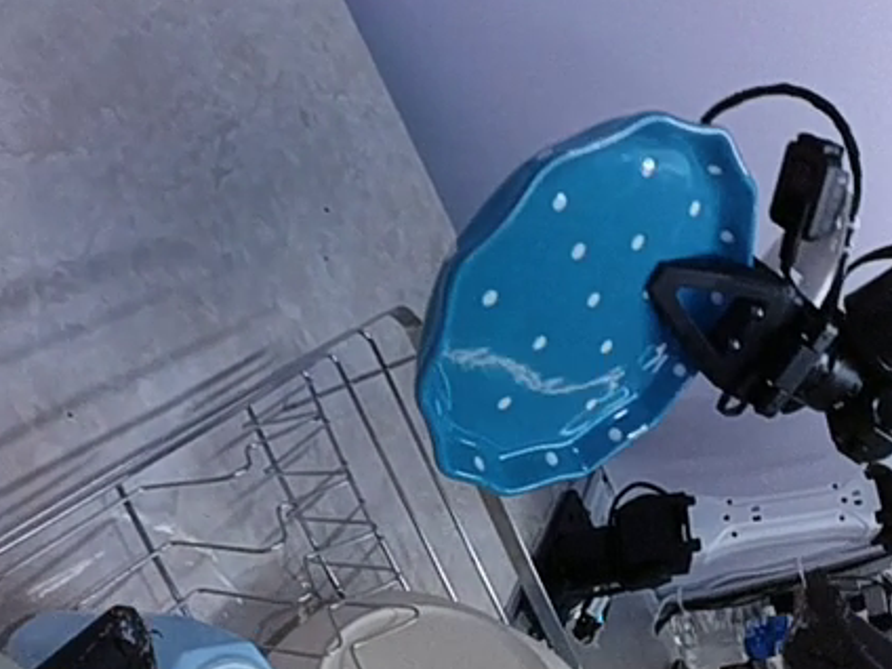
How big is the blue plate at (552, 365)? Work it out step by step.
Physical size ≈ 18.0 cm
Edge pixels: (483, 485), (670, 118)
Size in pixels = √((670 − 483)² + (485 − 118)²) = 412 px
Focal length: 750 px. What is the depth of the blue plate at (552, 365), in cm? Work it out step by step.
Depth = focal length × physical size / size in pixels = 750 × 18.0 / 412 = 32.8 cm
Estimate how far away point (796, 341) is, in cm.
35.8
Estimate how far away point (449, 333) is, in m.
0.29
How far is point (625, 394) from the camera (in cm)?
37.4
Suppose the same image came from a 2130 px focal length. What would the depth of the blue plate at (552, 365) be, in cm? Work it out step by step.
Depth = focal length × physical size / size in pixels = 2130 × 18.0 / 412 = 93.1 cm
